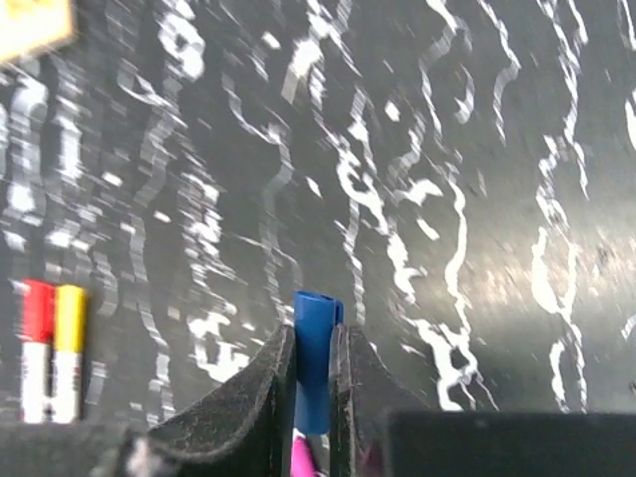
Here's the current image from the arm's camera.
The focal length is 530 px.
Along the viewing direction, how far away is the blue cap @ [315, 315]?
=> ~13.7 cm.
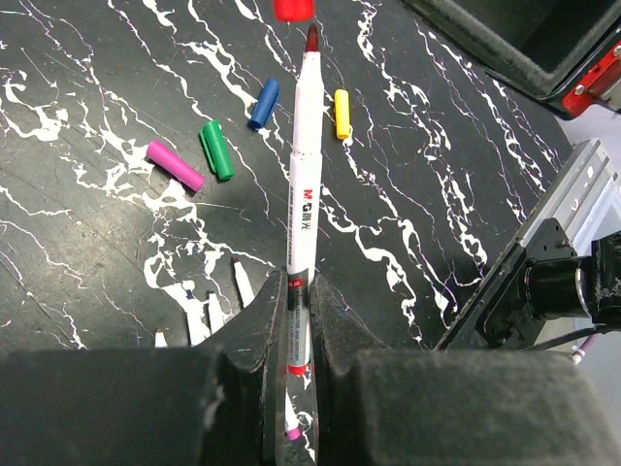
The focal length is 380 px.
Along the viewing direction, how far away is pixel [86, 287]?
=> ~22.6 cm.
